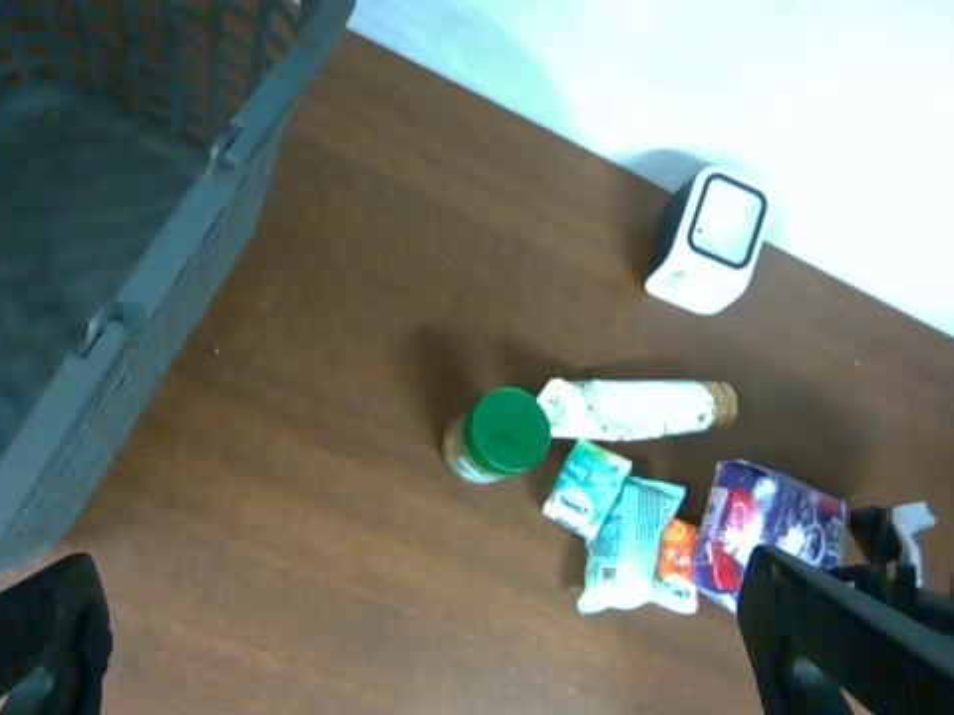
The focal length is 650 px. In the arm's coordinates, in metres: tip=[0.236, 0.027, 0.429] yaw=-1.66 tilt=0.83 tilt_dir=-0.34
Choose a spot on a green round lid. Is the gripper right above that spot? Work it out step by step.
Green round lid: at (507, 426)
Spot straight below the gripper: (271, 586)
Error right in the picture ≈ 0.165 m
Error up in the picture ≈ 0.121 m
Picture right, in the arm's axes = (cos(yaw), sin(yaw)) = (cos(-1.66), sin(-1.66)) = (-0.089, -0.996)
Picture up, in the arm's axes = (-sin(yaw), cos(yaw)) = (0.996, -0.089)
Move = error right × picture right + error up × picture up = 0.165 × (-0.089, -0.996) + 0.121 × (0.996, -0.089) = (0.106, -0.175) m
New position = tip + move = (0.236, 0.027) + (0.106, -0.175) = (0.342, -0.148) m
Distance to move = √(0.106² + (-0.175)²) = 0.205 m
Lined up (within 0.02 m)? 0.205 ≥ 0.02, so no
